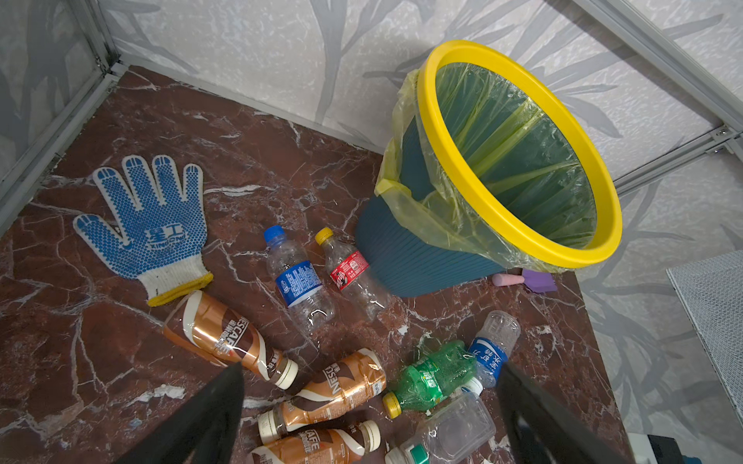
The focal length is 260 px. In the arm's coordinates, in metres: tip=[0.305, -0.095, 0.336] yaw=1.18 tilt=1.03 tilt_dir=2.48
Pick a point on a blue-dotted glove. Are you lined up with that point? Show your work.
Blue-dotted glove: at (148, 225)
Going straight down, the gripper lands at: (274, 385)
Offset right in the picture ≈ -0.199 m
Offset up in the picture ≈ 0.188 m
Picture right, in the arm's axes = (cos(yaw), sin(yaw)) = (cos(1.18), sin(1.18)) = (0.381, 0.925)
Picture up, in the arm's axes = (-sin(yaw), cos(yaw)) = (-0.925, 0.381)
Move = offset right · picture right + offset up · picture up = -0.199 · (0.381, 0.925) + 0.188 · (-0.925, 0.381) = (-0.250, -0.112) m
Target = tip + move = (0.305, -0.095) + (-0.250, -0.112) = (0.055, -0.207) m
Length of the move = √((-0.250)² + (-0.112)²) = 0.274 m
Lined up (within 0.02 m)? 0.274 ≥ 0.02, so no
